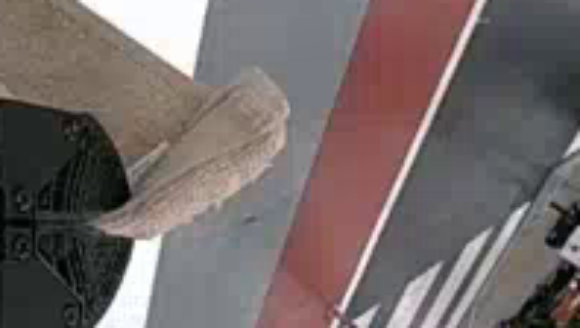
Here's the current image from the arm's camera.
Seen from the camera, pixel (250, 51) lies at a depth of 1.97 m.
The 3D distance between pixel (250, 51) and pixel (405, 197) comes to 1.94 m.
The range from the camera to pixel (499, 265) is 6.92 m.
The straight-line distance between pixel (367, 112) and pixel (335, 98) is 0.29 m.
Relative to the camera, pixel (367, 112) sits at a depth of 2.73 m.
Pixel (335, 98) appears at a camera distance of 2.48 m.
